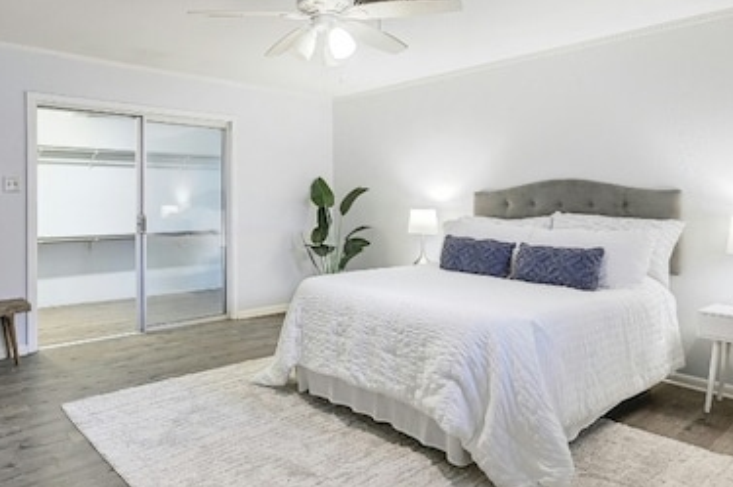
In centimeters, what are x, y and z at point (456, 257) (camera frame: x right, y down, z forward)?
(64, 10, 416)

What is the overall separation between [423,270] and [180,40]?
8.17 feet

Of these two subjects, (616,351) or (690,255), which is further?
(690,255)

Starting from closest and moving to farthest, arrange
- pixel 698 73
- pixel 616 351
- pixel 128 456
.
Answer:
pixel 128 456, pixel 616 351, pixel 698 73

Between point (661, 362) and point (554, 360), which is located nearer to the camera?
point (554, 360)

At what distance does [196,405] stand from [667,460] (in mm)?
2473

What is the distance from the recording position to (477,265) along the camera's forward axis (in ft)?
13.1

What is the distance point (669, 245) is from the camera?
3.86 metres

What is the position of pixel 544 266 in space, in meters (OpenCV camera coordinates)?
(1.11, 0.14, 3.66)

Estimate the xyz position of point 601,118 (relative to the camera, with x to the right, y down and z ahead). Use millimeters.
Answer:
(1721, -943, 4290)

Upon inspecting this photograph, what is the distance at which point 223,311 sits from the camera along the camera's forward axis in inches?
221

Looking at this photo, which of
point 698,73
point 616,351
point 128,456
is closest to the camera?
point 128,456

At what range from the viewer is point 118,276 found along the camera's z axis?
651 centimetres

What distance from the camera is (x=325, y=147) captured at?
6398mm

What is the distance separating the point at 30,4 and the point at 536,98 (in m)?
3.77

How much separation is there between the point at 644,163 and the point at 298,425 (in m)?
3.02

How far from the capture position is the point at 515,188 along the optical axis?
476 centimetres

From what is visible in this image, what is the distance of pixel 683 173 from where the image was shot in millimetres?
3947

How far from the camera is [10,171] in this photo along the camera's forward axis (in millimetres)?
3950

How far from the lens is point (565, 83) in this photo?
4.45 m

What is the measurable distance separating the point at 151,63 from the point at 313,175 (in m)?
2.28

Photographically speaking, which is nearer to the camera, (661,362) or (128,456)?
(128,456)

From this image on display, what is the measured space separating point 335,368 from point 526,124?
2775 millimetres
